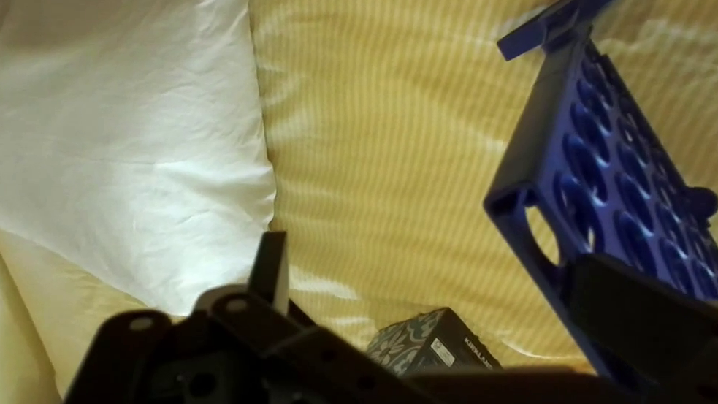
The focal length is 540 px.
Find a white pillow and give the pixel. (83, 112)
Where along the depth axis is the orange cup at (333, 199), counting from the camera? no orange cup visible
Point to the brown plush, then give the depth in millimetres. no brown plush in view
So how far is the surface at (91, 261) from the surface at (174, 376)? ~449 millimeters
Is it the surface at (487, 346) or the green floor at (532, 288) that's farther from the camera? not found
